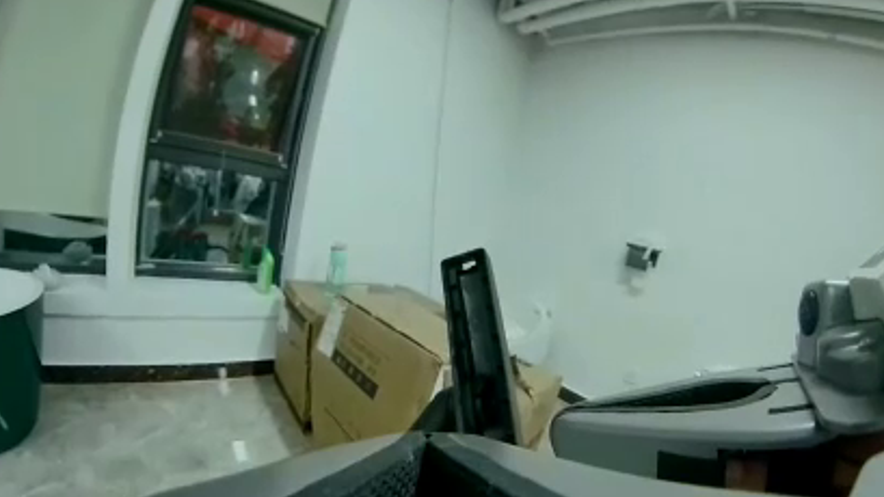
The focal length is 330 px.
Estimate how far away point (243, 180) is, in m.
1.57
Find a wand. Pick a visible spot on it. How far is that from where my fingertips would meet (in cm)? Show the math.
Where the fingertips would meet: pixel (445, 424), depth ~ 11.0 cm
Wand: pixel (474, 340), depth ~ 26.0 cm
Forward = object depth - fingertip depth = 26.0 - 11.0 = 15.0 cm
Right of the fingertips ~ 3.3 cm
Down from the fingertips ~ 0.0 cm
Total distance = sqrt(forward**2 + right**2 + down**2) = sqrt(15.0**2 + 3.3**2 + 0.0**2) = 15.4 cm
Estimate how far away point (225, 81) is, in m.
1.35
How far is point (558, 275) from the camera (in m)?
2.11
